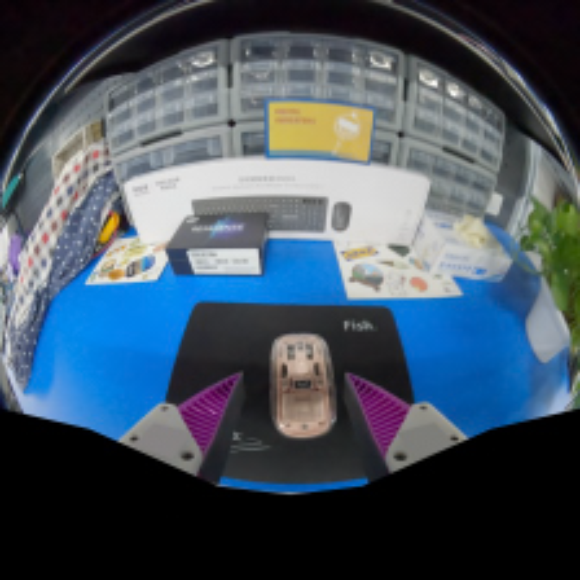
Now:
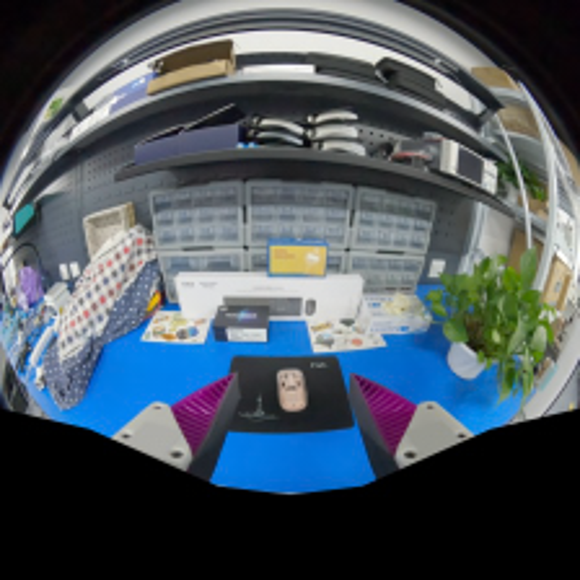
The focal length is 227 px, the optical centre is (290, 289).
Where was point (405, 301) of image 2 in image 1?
[483, 230]
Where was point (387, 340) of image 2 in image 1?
[461, 286]
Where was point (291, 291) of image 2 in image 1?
[308, 185]
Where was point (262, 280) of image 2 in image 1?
[256, 166]
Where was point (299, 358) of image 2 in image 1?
[320, 308]
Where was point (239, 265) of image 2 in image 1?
[221, 151]
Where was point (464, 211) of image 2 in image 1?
[520, 146]
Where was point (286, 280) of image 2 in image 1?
[298, 165]
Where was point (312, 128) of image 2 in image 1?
out of view
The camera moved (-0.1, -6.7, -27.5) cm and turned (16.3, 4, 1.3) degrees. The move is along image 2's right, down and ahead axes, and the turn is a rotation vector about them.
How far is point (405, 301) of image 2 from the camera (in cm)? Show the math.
In image 1: (483, 230)
Lens distortion: too large to triangulate
Depth by eye ≈ 61.5 cm
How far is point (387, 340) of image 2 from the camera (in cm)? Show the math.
In image 1: (461, 286)
Lens distortion: too large to triangulate
Depth by eye ≈ 60.0 cm
